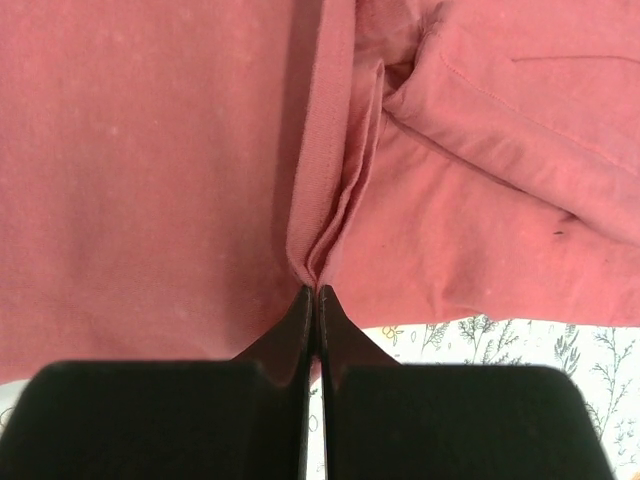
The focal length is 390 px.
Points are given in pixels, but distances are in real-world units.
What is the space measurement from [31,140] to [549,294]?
267 mm

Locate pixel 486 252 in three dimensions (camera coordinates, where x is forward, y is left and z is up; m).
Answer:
(0.221, -0.094, -0.005)

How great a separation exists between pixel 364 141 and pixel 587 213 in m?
0.149

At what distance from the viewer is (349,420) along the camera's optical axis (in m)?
0.032

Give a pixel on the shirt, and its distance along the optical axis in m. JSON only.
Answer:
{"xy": [150, 169], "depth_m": 0.149}

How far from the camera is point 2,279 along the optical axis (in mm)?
138

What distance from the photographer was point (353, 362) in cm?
7.9

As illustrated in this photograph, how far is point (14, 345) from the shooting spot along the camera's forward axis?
0.142 meters

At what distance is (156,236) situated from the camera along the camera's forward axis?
0.502 feet

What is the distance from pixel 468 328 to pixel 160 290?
17.7 centimetres

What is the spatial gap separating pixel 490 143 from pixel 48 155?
0.182 metres

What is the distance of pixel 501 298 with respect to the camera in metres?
0.223

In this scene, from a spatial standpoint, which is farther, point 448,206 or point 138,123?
point 448,206

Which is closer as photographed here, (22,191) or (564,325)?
(22,191)

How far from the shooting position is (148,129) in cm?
14.6

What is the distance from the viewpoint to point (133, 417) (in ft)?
0.103

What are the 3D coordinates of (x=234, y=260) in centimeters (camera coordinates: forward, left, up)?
(16.4, 3.6, -0.7)

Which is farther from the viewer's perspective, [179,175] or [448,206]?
[448,206]
